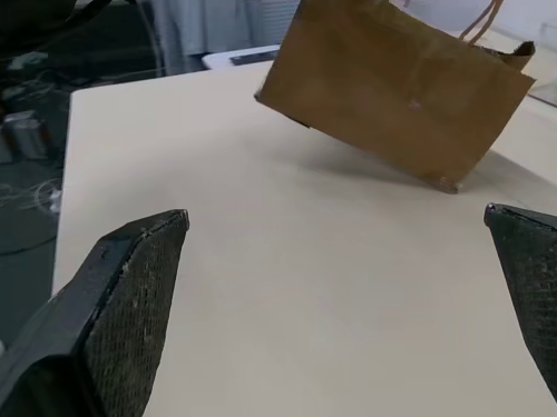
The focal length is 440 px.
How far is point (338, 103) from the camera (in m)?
0.39
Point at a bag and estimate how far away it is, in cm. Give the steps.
Location: (414, 96)
Edge pixels: (292, 23), (505, 125)
Size in the image = √((505 - 292)² + (125 - 23)²) = 236 px
True size ≈ 19.8 cm
Distance = focal length × true size / size in the image = 440 × 19.8 / 236 = 36.9 cm
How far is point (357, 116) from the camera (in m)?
0.39
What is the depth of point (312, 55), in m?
0.37
